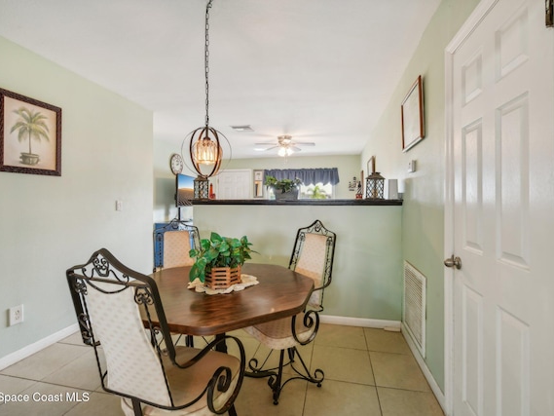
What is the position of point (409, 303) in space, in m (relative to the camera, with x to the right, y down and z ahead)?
(1.09, 0.78, 2.38)

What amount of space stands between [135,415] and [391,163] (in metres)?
3.13

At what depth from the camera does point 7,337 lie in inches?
80.8

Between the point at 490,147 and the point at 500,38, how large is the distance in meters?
0.41

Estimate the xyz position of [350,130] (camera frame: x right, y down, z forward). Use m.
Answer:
(1.20, -1.27, 4.67)

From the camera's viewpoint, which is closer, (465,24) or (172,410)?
(172,410)

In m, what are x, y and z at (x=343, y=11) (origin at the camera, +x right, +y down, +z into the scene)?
(0.41, -1.23, 1.79)

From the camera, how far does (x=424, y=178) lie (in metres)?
2.00

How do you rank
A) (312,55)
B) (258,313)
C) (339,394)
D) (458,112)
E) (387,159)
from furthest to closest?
(387,159), (312,55), (339,394), (458,112), (258,313)

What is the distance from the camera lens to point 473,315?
4.39ft

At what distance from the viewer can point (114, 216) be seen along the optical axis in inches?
121

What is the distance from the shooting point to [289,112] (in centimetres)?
376

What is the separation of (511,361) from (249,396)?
1.35 metres

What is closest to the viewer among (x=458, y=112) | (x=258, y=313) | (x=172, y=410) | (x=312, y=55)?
(x=172, y=410)

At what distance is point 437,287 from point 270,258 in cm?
154

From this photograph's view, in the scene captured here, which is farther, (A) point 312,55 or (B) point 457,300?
(A) point 312,55

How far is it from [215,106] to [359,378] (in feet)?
10.3

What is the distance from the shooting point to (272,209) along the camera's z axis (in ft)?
9.43

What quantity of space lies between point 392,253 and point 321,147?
3.77m

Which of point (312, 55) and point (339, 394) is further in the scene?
point (312, 55)

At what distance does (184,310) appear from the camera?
1260mm

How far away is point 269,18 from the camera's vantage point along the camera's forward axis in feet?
6.08

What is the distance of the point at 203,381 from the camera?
1.15 metres
